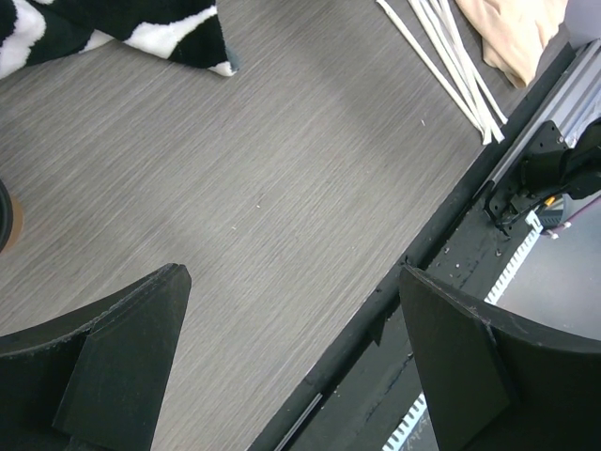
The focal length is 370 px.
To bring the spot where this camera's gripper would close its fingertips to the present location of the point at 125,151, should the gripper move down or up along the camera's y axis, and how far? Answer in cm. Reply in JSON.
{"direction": "up", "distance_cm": 8.9}

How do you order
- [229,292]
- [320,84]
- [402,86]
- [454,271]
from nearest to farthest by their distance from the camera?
[229,292] < [320,84] < [402,86] < [454,271]

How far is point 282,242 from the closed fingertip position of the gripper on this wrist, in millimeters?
254

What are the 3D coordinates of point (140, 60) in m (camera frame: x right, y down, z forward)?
(-0.153, -0.159, 0.347)

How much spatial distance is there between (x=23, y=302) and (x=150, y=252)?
0.108 metres

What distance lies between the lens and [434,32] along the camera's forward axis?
486mm

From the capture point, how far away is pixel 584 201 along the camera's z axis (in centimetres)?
61.1

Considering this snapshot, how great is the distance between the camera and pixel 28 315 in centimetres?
31.1

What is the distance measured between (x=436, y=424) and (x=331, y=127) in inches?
14.27

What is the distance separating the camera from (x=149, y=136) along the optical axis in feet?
1.149

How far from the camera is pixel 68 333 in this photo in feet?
0.256

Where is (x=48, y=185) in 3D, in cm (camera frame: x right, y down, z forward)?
(-22.0, -3.6, 31.7)

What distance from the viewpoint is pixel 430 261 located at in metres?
0.487

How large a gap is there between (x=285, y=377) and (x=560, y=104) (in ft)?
1.975

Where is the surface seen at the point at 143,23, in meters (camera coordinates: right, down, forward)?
(-0.137, -0.176, 0.316)

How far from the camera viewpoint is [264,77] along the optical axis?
1.300 feet

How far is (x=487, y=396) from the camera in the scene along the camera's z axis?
0.082 meters

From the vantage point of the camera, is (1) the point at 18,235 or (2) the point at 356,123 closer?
(1) the point at 18,235

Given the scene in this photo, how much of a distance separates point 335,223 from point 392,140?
133mm

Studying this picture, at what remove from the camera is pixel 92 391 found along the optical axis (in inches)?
3.16

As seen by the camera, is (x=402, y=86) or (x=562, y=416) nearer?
(x=562, y=416)

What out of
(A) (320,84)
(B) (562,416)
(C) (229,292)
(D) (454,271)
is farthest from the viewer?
(D) (454,271)

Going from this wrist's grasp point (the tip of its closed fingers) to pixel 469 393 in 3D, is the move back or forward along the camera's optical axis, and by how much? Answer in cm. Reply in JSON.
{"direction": "back", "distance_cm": 5.9}

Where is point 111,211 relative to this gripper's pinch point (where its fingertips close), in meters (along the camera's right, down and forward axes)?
(-0.171, -0.033, 0.188)

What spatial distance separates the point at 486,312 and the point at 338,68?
1.306 feet

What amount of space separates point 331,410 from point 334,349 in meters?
0.067
